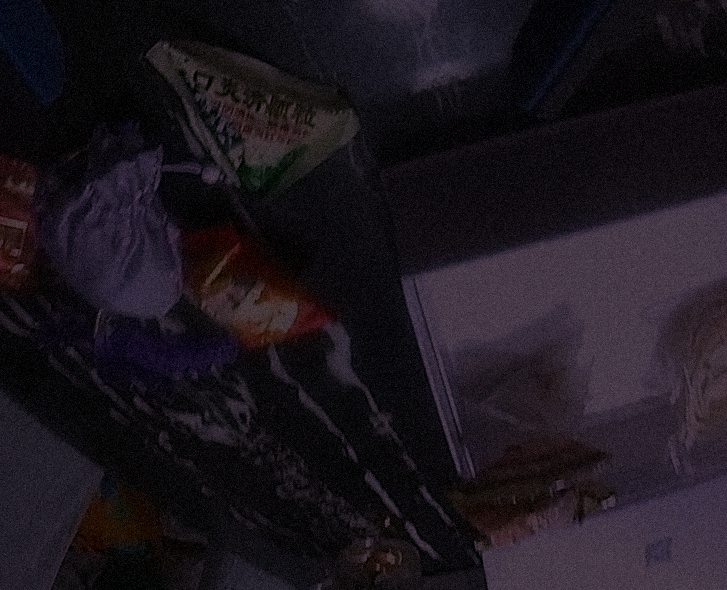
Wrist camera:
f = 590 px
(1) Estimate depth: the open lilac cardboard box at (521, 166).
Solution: 20 cm
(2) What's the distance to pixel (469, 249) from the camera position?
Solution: 18 cm
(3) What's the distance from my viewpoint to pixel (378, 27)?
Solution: 18 cm
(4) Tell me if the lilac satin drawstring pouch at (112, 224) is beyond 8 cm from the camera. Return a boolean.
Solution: true
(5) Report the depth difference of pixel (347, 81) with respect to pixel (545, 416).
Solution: -8 cm
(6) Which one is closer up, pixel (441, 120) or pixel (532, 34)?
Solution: pixel (532, 34)
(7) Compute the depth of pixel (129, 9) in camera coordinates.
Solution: 17 cm
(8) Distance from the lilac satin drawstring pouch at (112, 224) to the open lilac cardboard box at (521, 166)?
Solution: 14 cm
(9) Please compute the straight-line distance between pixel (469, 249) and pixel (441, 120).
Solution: 6 cm
